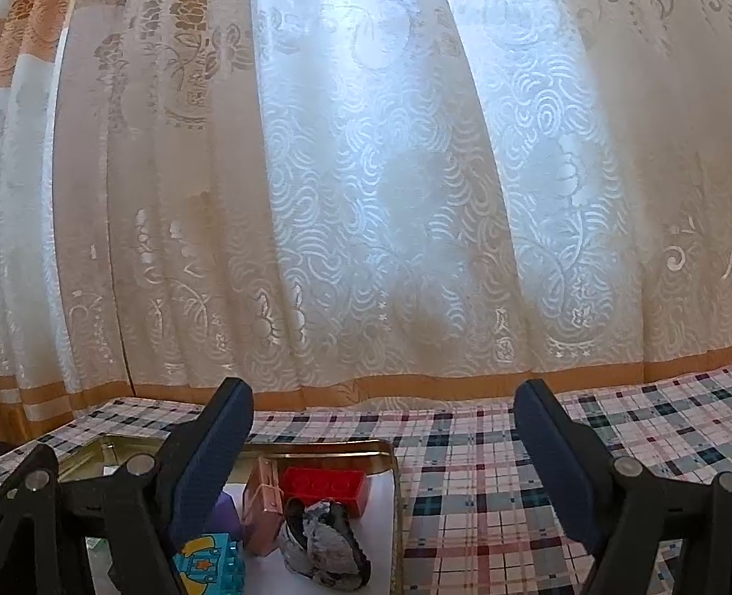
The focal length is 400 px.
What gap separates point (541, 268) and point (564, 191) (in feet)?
0.293

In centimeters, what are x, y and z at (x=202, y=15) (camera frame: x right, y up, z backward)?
(-25.7, 42.3, -46.0)

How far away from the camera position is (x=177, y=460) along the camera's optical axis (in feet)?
0.244

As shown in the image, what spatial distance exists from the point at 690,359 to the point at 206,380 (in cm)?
65.6

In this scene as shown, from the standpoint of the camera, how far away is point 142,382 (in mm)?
560

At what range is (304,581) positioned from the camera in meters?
0.198

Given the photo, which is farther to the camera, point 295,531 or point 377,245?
point 377,245

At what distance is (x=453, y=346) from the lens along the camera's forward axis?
452mm

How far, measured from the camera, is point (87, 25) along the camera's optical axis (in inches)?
17.40

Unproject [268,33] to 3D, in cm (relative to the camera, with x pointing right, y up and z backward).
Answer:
(-12.6, 32.7, -41.0)

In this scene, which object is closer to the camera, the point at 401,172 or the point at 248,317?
the point at 401,172

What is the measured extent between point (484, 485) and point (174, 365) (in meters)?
0.457

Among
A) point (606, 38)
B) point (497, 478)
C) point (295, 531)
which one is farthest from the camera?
point (606, 38)

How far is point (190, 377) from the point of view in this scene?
1.762 feet

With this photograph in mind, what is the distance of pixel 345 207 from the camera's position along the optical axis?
46.7cm

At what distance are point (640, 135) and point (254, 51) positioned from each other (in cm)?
48.3

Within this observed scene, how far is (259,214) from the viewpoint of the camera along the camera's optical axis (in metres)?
0.453
